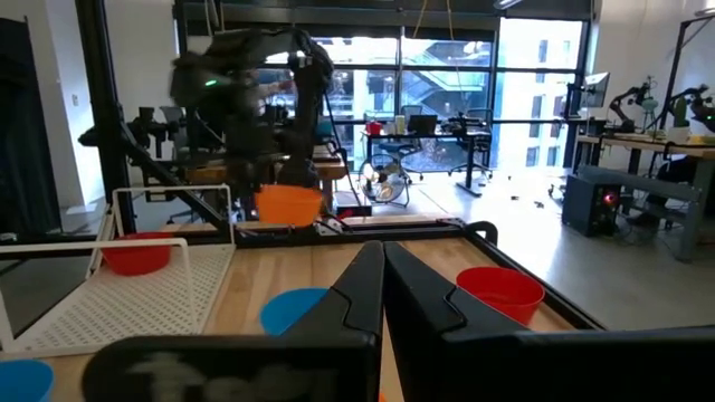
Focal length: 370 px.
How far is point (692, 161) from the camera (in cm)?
300.7
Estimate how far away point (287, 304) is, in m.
0.48
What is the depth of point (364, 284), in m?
0.08
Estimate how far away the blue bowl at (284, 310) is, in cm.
50.0
